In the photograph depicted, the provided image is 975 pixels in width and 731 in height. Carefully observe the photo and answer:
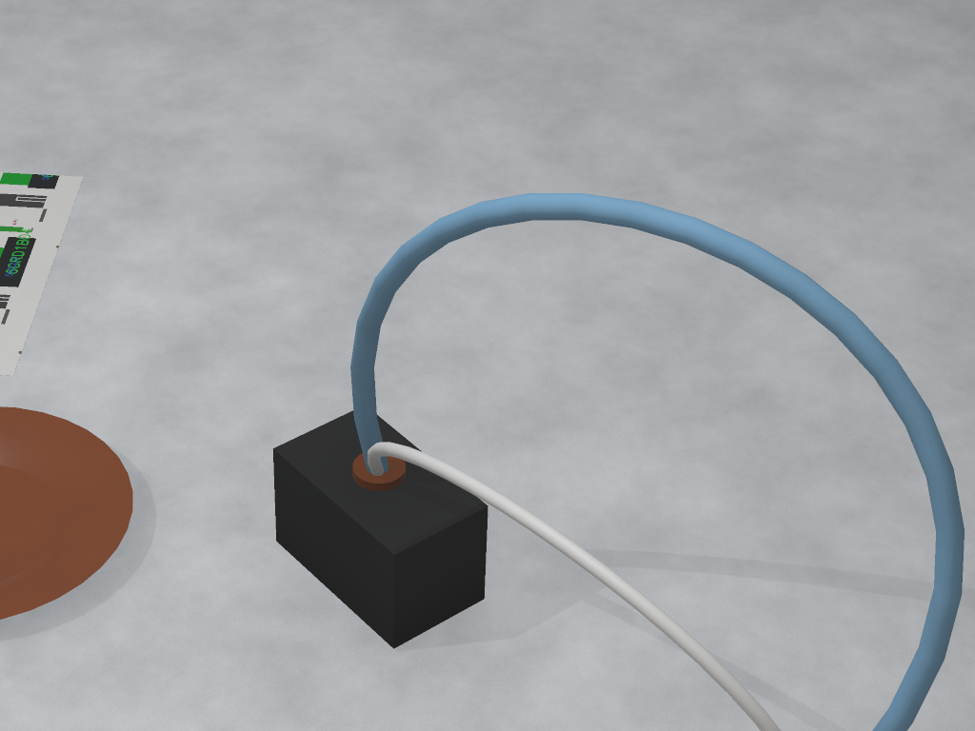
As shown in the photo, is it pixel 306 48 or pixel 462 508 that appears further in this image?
pixel 306 48

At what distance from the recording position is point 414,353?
1.314 m

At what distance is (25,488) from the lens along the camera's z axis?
1202 millimetres

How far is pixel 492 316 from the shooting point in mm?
1345

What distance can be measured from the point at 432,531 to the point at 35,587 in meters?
0.207

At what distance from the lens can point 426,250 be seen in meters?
0.961

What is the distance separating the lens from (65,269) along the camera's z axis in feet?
4.493

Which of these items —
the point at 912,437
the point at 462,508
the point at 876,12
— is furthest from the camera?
the point at 876,12

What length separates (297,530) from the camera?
1.154 meters

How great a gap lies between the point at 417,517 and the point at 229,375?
0.770 ft

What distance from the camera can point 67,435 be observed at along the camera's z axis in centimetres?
122.5

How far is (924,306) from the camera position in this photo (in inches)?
53.83

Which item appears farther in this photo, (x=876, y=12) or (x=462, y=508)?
(x=876, y=12)

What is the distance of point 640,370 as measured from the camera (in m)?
1.308

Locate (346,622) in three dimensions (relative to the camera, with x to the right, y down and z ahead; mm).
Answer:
(-72, 130, 1135)

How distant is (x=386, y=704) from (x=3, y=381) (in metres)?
0.335

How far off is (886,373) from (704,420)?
1.377ft

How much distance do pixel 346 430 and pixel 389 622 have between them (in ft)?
0.342

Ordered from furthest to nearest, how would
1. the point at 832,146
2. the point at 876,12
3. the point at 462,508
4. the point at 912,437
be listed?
the point at 876,12
the point at 832,146
the point at 462,508
the point at 912,437

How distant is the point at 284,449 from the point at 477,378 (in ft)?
0.627

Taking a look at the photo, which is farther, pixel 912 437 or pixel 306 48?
pixel 306 48

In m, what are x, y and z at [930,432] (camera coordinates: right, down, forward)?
(0.170, 0.026, 0.859)

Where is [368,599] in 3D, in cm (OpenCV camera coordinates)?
(-5.9, 11.7, 111.9)
